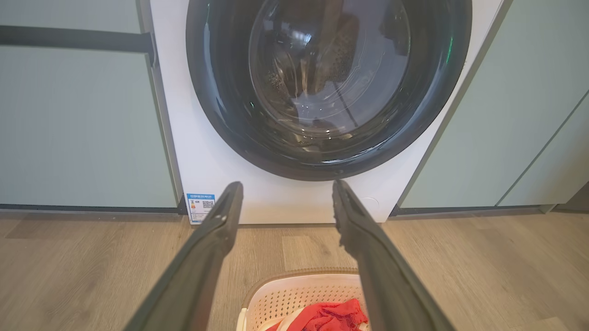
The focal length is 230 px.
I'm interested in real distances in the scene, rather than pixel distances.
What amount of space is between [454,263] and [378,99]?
58.0 cm

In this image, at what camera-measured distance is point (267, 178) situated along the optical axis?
0.548 metres

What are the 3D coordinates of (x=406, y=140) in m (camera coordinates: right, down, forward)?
(0.246, -0.040, 0.487)

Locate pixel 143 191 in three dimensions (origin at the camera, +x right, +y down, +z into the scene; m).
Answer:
(-0.363, 0.081, 0.545)

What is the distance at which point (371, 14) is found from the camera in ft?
1.292

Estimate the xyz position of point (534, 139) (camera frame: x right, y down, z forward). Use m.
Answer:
(0.719, -0.059, 0.636)

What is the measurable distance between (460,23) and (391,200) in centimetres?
46.4

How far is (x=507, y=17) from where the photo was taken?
1.388 ft

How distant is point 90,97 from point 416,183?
0.800 metres

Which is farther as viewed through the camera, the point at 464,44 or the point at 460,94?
the point at 460,94

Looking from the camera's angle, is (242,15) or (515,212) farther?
(515,212)

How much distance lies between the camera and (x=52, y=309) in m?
0.431

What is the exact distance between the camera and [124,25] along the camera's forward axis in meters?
0.344

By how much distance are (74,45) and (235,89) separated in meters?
0.265

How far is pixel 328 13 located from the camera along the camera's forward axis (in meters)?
0.389

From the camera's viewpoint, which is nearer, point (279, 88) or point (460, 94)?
point (279, 88)

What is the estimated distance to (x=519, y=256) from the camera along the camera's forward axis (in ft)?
2.368

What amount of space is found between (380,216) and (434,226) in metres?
0.250

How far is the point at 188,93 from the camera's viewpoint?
41.0 centimetres

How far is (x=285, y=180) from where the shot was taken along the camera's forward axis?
55.9 centimetres

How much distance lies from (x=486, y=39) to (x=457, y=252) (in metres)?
0.624

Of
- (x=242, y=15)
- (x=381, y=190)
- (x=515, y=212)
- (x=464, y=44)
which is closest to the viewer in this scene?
(x=242, y=15)

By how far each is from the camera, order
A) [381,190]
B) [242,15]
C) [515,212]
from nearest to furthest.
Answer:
[242,15], [381,190], [515,212]
